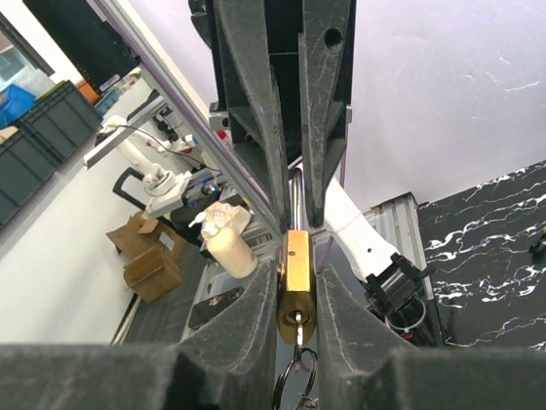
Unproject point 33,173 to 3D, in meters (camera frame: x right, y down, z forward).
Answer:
(-1.333, -0.175, 2.459)

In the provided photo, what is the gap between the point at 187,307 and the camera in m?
2.456

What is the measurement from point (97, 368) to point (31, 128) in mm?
2899

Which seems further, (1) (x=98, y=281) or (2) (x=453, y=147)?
(1) (x=98, y=281)

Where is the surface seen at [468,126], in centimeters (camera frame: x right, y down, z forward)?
(38.0, -15.2, 79.6)

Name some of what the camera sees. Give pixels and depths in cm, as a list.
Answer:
- key (297, 319): 12.4 cm

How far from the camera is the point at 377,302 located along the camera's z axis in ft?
1.986

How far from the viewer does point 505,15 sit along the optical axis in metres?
0.671

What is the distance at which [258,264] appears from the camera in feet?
3.433

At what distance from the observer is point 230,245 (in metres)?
0.991

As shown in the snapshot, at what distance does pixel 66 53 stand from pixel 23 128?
191.5 cm

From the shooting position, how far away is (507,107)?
0.761m

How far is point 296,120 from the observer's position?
21.8 centimetres

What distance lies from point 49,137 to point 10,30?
1.040 m

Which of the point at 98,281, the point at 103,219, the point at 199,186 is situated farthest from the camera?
the point at 103,219

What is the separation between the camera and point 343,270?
0.850 meters

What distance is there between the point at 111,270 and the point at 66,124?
0.973m

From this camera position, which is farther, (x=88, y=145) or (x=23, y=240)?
(x=88, y=145)
